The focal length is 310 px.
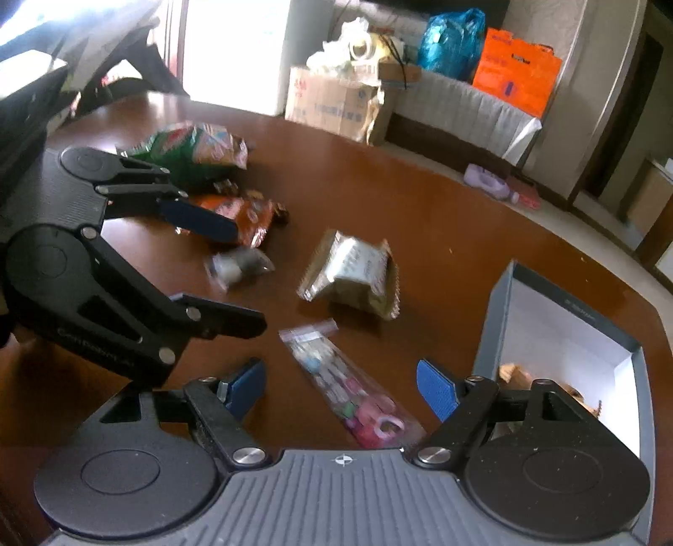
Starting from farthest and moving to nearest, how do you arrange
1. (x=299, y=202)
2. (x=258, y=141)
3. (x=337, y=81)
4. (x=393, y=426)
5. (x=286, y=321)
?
(x=337, y=81) > (x=258, y=141) > (x=299, y=202) > (x=286, y=321) > (x=393, y=426)

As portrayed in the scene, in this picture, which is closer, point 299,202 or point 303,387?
point 303,387

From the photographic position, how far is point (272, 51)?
1.54 m

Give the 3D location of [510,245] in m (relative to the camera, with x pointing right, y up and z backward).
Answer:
(0.211, 0.053, -0.357)

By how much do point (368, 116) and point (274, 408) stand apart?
1514 mm

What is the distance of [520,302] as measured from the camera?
257 mm

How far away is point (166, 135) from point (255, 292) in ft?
0.67

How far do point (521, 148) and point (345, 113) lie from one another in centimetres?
102.8

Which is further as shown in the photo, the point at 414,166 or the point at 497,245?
the point at 414,166

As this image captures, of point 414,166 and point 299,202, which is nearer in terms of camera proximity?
point 299,202

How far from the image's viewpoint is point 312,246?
278 mm

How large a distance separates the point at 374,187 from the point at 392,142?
67.94 inches

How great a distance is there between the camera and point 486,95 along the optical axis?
141.3cm

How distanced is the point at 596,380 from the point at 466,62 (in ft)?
6.33

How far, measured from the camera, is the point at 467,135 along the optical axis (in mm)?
1627

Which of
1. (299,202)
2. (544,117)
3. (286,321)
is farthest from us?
(544,117)

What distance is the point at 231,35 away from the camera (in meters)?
1.53

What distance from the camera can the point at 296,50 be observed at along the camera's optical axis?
5.405 ft

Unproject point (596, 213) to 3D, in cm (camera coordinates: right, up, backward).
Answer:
(243.6, 70.4, -223.5)

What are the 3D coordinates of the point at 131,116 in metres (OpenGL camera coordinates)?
(-0.398, 0.321, -0.429)

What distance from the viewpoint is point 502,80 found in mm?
1327

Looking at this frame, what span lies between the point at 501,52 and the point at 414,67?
532 millimetres

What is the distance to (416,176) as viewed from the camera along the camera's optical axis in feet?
1.40
